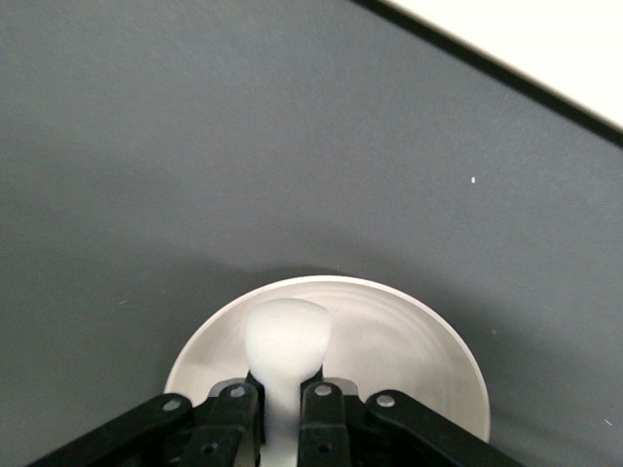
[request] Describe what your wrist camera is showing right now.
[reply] Black gripper fingers are on either side of a smooth white object with a rounded top, over a round white dish on a grey surface.
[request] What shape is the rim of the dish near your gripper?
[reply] Round
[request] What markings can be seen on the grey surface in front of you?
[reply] The grey surface is mostly plain, with a few tiny white specks scattered on it.
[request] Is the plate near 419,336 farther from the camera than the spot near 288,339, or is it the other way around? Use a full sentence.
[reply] Of the plate near 419,336 and the spot near 288,339, the camera is farther from the plate.
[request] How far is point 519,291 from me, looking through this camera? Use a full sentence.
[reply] Point 519,291 lies at roughly 23.9 centimetres from the camera.
